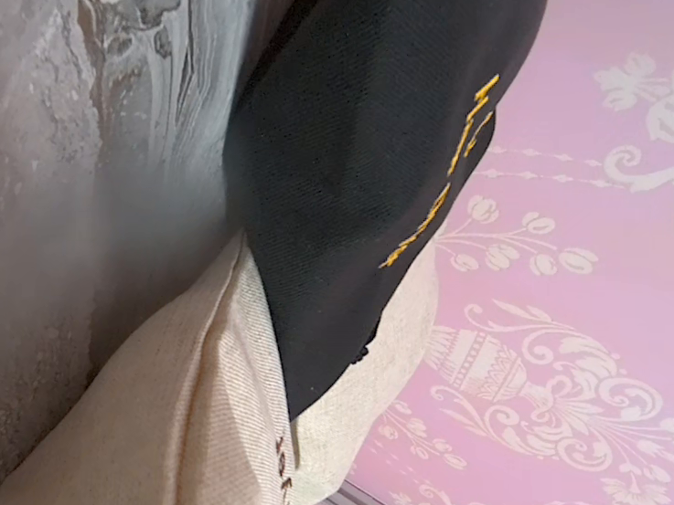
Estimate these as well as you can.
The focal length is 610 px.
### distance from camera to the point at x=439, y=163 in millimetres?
229

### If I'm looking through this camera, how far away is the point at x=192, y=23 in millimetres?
185

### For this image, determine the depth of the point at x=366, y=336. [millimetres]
321

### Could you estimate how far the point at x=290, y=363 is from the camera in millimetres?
262

